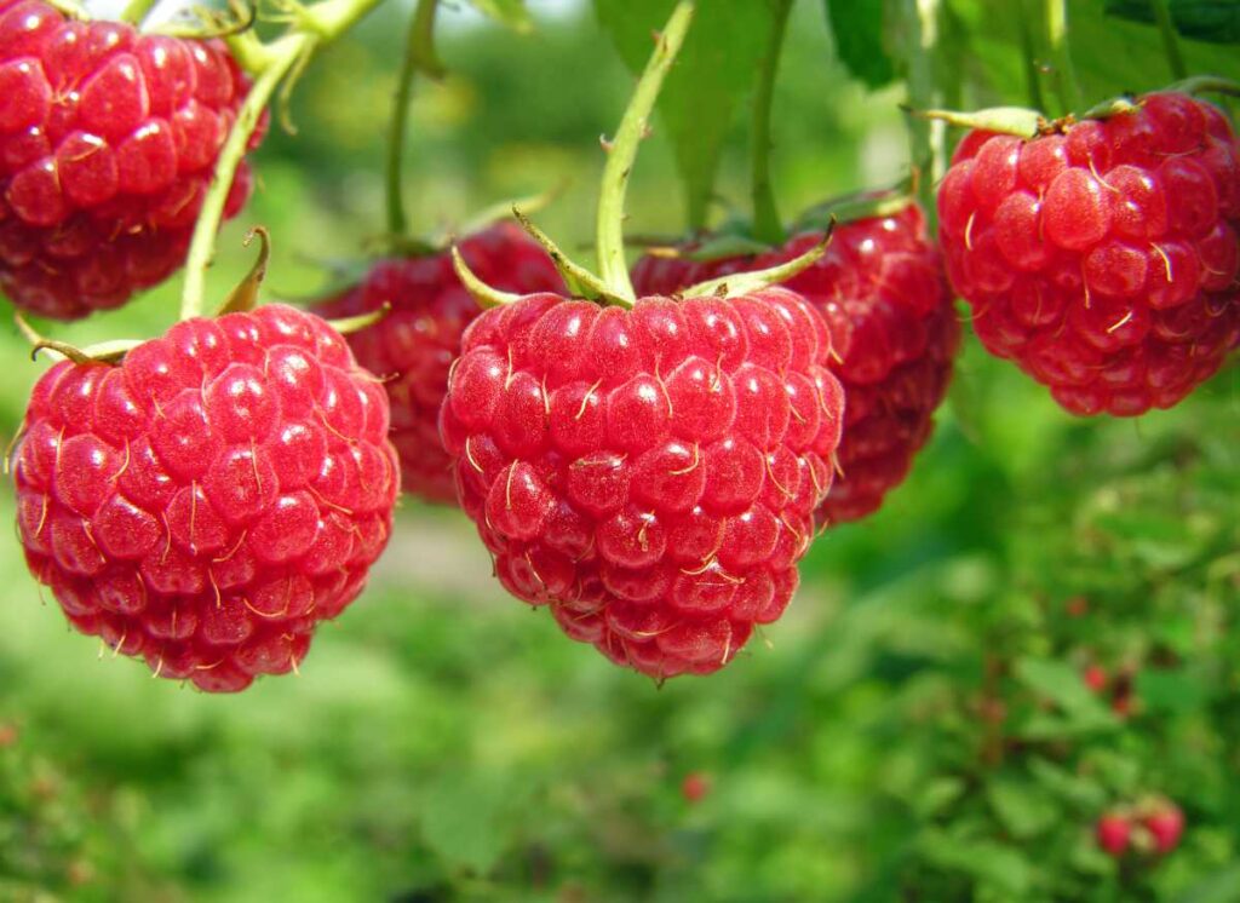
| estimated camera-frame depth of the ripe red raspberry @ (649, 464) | 11.0cm |
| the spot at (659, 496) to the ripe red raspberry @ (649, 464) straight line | 0.2cm |
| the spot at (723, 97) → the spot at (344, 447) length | 4.1cm |
